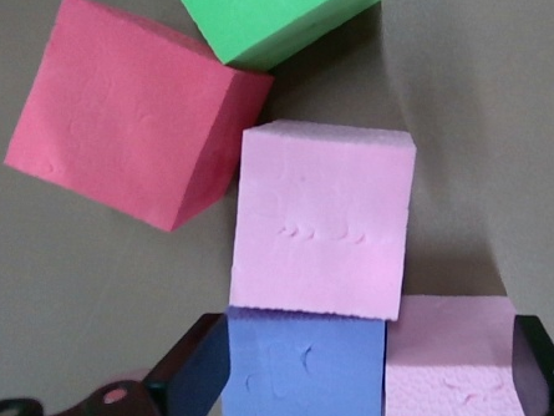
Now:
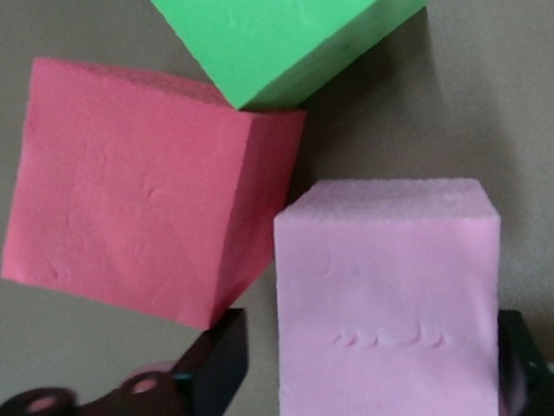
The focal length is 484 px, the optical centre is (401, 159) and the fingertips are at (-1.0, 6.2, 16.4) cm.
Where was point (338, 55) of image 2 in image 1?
[306, 31]
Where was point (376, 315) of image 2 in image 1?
[315, 214]
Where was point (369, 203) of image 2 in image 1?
[319, 133]
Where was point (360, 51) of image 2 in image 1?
[323, 33]
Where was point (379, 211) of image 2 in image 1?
[325, 137]
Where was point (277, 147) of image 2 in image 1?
[247, 100]
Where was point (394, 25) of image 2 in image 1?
[352, 15]
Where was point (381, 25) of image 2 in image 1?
[343, 12]
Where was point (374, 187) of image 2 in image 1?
[324, 127]
